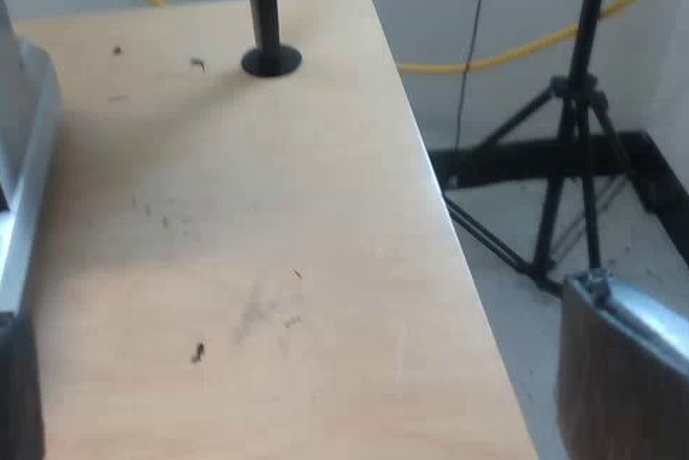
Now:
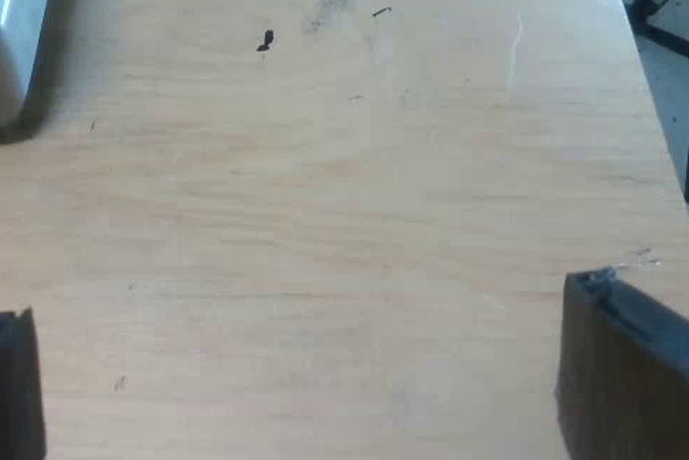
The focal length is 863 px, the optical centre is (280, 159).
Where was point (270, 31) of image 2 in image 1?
[200, 344]
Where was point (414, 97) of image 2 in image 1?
[322, 395]
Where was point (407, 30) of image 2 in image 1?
[313, 337]
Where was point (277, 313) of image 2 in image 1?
out of view
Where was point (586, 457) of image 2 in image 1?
on the gripper
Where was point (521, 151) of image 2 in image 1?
[410, 438]
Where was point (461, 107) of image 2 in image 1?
[360, 402]
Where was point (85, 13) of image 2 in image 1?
[44, 338]
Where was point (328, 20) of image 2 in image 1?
[248, 332]
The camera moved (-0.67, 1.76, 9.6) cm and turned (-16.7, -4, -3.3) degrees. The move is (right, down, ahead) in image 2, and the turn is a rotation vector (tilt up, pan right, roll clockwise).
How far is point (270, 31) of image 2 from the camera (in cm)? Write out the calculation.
Same point in image 1: (200, 344)
Lens distortion: small
Without the rotation = (200, 344) rotated by (16.7, 4, 3.3) degrees = (259, 86)
Parallax in y = 86 − 31 = 55 px
Pixels from centre = 86 − 159 = -73 px
Depth = (focal length × move down − pixels from centre × move ahead) / parallax = (863 × 1.76 − (-73) × 9.6) / 55 = (1518.88 − (-700.8)) / 55 = 2219.68 / 55 = 40.4 cm
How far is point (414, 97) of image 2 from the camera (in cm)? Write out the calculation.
Same point in image 1: (322, 395)
Lens distortion: small
Without the rotation = (322, 395) rotated by (16.7, 4, 3.3) degrees = (374, 142)
Parallax in y = 142 − 97 = 45 px
Pixels from centre = 142 − 159 = -17 px
Depth = (focal length × move down − pixels from centre × move ahead) / parallax = (863 × 1.76 − (-17) × 9.6) / 45 = (1518.88 − (-163.2)) / 45 = 1682.08 / 45 = 37.4 cm
